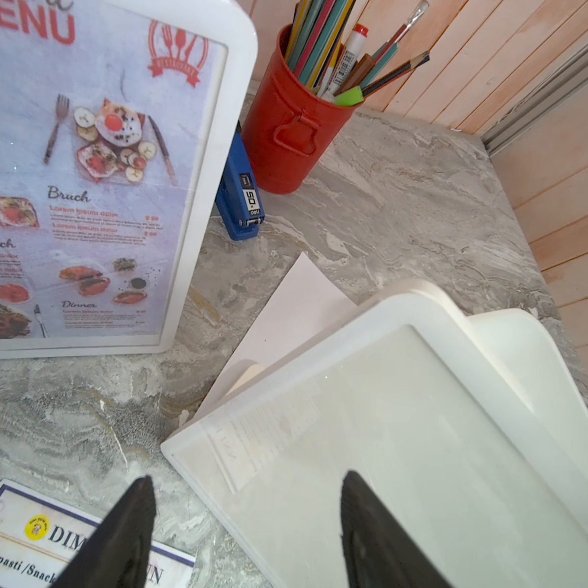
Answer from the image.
Q1. keeping the gripper still, which horizontal direction in the frame should the white menu holder located at x=466, y=433 go to line up with it?
[A] right
[B] left
A1. [B]

Q2. Would the red pencil cup located at x=292, y=125 come within reach after the fingertips travel 0.38 m straight toward it?
[A] Yes
[B] No
A2. [A]

Q3. Thinking about the white menu holder located at x=466, y=433, would the red pencil cup located at x=292, y=125 need to go farther away from the camera or closer to the camera to end up in the same spot?
[A] farther
[B] closer
A3. [B]

Q4. For the white menu holder located at x=466, y=433 to reach the red pencil cup located at x=292, y=125, which vertical direction in the image does it need to move?
[A] up
[B] down
A4. [A]

